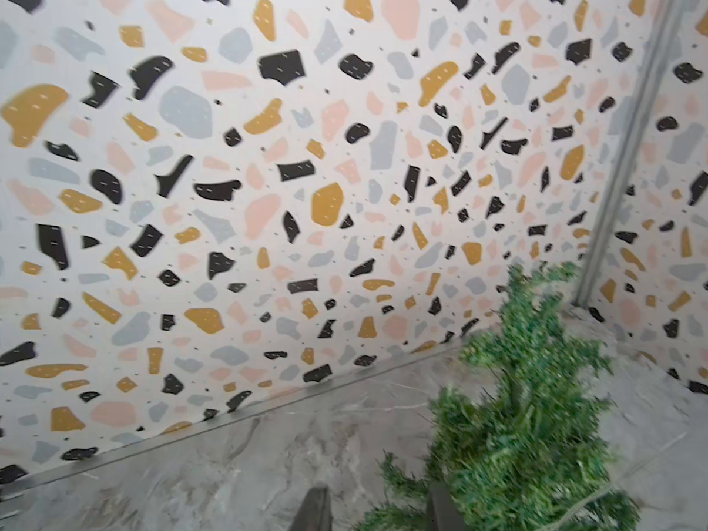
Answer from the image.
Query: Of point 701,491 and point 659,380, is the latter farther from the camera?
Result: Yep
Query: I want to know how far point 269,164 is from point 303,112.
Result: 8.1 cm
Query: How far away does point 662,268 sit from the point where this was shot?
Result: 76.3 cm
